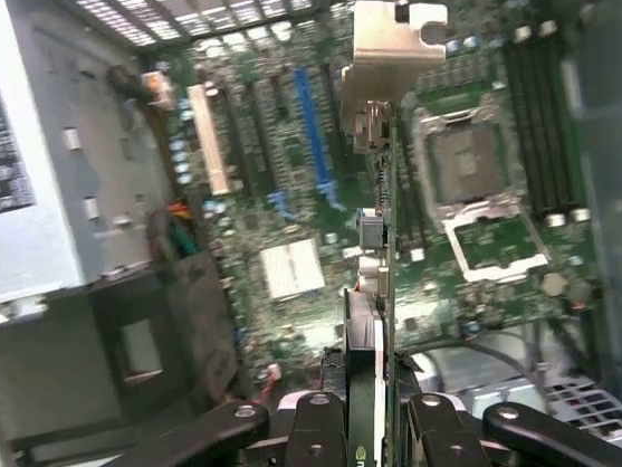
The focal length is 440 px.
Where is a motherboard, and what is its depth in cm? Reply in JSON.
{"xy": [495, 242], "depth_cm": 36.6}
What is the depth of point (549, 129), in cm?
35.5
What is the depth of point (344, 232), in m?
0.362
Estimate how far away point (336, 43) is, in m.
0.349
